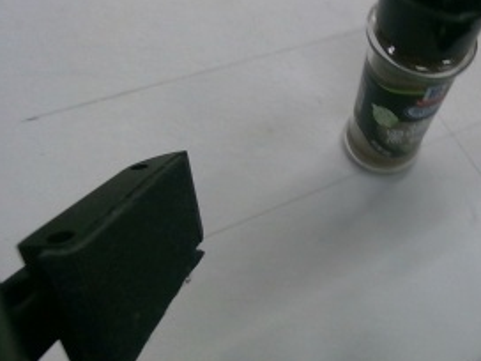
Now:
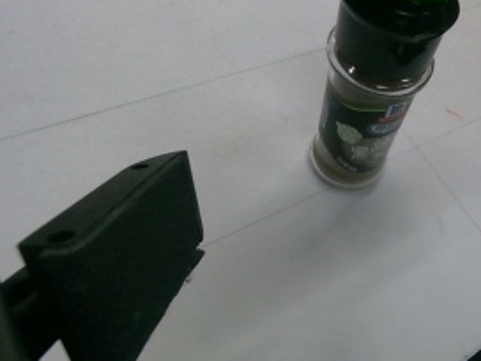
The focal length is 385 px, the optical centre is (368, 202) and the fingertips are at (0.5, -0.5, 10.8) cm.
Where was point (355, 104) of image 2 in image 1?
[393, 86]
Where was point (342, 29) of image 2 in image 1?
[383, 6]
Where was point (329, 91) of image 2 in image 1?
[367, 72]
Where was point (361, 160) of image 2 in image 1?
[396, 144]
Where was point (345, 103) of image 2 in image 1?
[383, 85]
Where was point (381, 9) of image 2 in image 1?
out of view
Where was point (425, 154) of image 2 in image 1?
[461, 141]
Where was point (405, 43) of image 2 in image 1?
[449, 22]
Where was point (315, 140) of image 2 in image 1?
[350, 123]
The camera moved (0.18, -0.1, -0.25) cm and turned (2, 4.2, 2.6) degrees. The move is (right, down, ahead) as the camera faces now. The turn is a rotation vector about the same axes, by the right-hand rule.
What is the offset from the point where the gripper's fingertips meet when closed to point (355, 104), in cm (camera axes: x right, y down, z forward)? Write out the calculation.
Match in image 1: (393, 86)
Lens distortion: small
Corrected for the turn = (393, 86) rotated by (-2, -4.2, -2.6) degrees = (360, 100)
Parallax in x = 360 - 355 = 5 px, too small to triangulate
Estimated depth ≈ 15.0 cm
Right of the camera = (x - centre x) · depth / focal length = (355 - 368) · 15.0 / 385 = -0.5 cm
Down from the camera = (y - centre y) · depth / focal length = (104 - 202) · 15.0 / 385 = -3.8 cm
From the fingertips = (right, down, depth) - fingertips = (-0.5, -3.8, 15.0) - (0.5, -0.5, 10.8) = (-1.0, -3.3, 4.2) cm
If I closed now, would that point be between the fingertips? no
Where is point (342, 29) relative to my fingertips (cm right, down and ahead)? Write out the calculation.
Match in image 1: (383, 6)
Lens distortion: small
Corrected for the turn = (383, 6) rotated by (-2, -4.2, -2.6) degrees = (346, 23)
Parallax in y = 23 - 29 = -6 px, too small to triangulate
Estimated depth ≈ 13.1 cm
Right of the camera = (x - centre x) · depth / focal length = (342 - 368) · 13.1 / 385 = -0.9 cm
Down from the camera = (y - centre y) · depth / focal length = (29 - 202) · 13.1 / 385 = -5.9 cm
From the fingertips = (right, down, depth) - fingertips = (-0.9, -5.9, 13.1) - (0.5, -0.5, 10.8) = (-1.4, -5.4, 2.3) cm
If I closed now, would that point be between the fingertips? no
